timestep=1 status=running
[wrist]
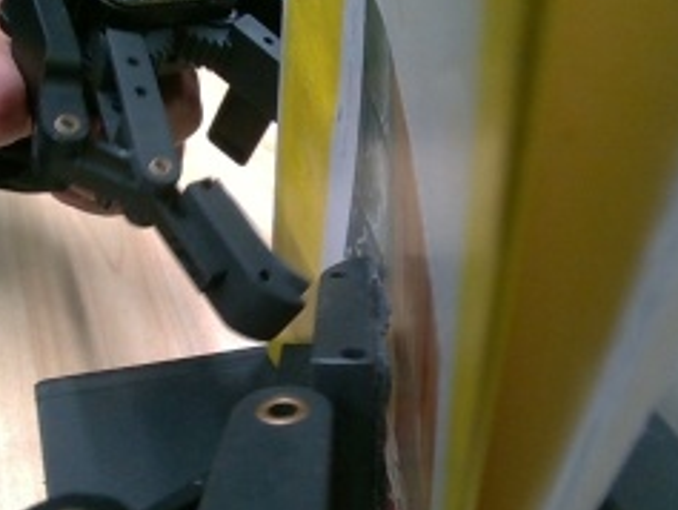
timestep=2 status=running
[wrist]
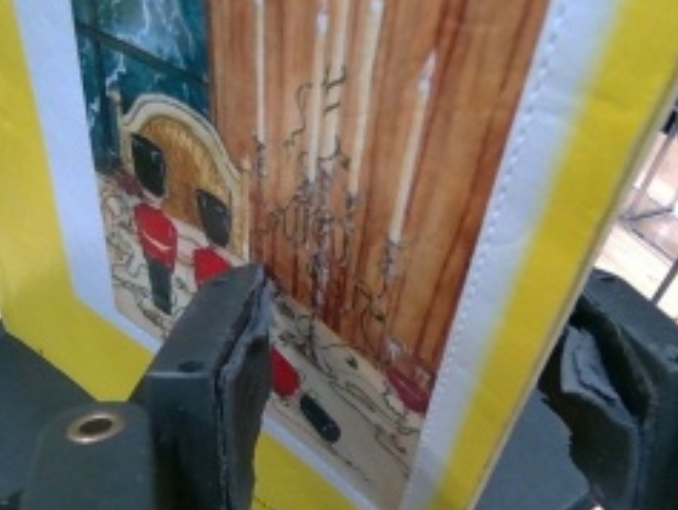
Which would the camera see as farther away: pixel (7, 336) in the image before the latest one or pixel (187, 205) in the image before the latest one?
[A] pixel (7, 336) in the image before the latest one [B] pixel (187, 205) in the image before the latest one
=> [A]
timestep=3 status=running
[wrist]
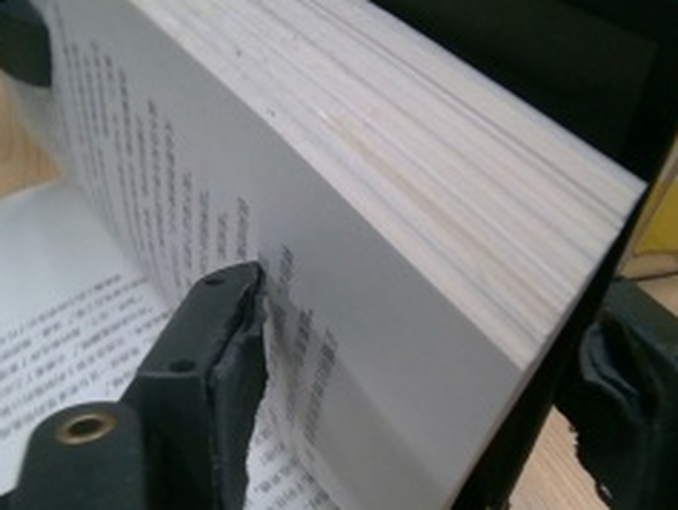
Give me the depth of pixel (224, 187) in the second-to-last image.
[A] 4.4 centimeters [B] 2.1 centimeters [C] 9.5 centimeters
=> [C]
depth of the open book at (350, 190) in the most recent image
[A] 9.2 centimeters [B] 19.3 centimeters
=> [A]
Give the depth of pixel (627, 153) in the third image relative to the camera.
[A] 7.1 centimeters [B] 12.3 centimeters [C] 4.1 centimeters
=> [A]
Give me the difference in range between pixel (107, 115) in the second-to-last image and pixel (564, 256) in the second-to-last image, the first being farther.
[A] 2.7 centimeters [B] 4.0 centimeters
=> [B]
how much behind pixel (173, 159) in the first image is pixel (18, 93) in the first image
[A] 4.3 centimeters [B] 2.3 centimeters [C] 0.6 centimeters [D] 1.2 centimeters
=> [B]
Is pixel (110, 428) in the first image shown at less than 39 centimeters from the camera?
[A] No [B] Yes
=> [B]
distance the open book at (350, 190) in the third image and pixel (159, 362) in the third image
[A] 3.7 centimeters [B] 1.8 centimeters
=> [A]
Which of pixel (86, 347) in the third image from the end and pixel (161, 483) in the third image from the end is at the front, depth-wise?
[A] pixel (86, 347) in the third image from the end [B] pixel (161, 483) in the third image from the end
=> [B]
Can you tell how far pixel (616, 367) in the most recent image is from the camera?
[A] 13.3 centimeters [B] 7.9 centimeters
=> [B]
